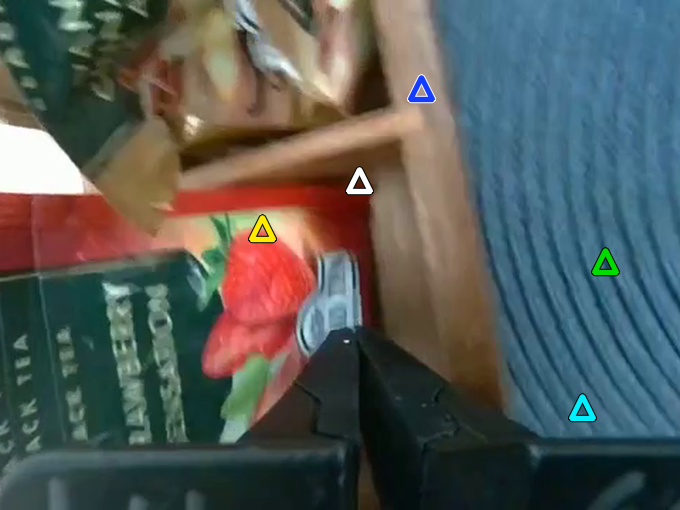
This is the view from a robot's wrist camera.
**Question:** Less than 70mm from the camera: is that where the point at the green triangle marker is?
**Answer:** no

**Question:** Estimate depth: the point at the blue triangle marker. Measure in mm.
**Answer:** 93mm

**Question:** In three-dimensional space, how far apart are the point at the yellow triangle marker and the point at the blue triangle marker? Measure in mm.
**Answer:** 44mm

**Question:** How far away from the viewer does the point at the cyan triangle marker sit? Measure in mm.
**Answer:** 110mm

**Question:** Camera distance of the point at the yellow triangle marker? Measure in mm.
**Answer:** 101mm

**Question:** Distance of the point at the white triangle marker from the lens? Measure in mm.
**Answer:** 111mm

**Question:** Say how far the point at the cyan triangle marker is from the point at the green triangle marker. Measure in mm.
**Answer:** 34mm

